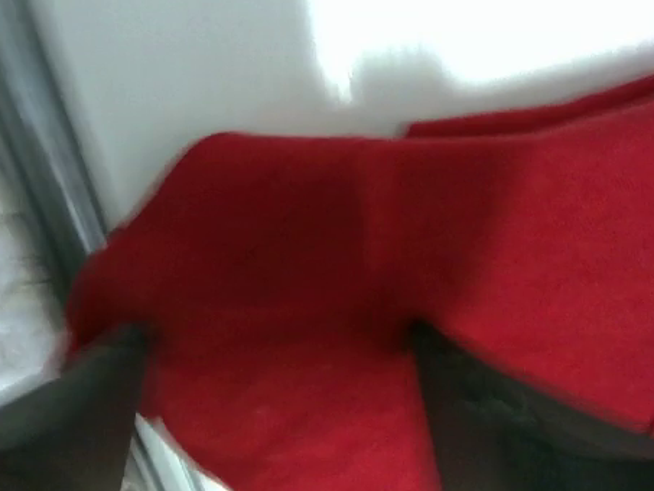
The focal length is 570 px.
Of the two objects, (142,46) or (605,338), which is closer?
(142,46)

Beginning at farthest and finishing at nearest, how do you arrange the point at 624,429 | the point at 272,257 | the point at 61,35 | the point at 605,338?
the point at 605,338 > the point at 272,257 > the point at 61,35 > the point at 624,429

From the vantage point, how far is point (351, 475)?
0.167 meters

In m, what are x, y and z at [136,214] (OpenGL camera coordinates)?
(-0.044, 0.007, -0.128)

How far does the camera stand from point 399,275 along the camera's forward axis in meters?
0.138

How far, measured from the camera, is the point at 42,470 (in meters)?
0.082

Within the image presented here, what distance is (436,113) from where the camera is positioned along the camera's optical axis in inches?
4.97

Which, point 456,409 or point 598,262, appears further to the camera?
point 598,262

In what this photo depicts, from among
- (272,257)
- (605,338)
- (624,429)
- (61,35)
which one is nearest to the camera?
(624,429)

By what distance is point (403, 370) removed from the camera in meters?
0.153

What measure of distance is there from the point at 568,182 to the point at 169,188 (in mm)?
91

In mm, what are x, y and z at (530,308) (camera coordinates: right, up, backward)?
(51, -16, -147)

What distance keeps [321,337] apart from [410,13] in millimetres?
78

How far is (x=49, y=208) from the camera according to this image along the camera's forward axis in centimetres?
12.5

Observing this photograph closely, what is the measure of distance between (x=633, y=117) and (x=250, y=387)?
11.2cm

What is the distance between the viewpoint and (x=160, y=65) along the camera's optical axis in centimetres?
11.6

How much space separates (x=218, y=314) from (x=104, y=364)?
3.2 centimetres

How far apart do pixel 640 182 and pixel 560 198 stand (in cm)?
1.9

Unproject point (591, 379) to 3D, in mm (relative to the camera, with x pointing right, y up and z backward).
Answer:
(72, -37, -160)

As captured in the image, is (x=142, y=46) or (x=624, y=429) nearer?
(x=624, y=429)

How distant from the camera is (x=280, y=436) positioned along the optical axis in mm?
158

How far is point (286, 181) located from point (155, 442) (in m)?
0.087

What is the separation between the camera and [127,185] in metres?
0.126
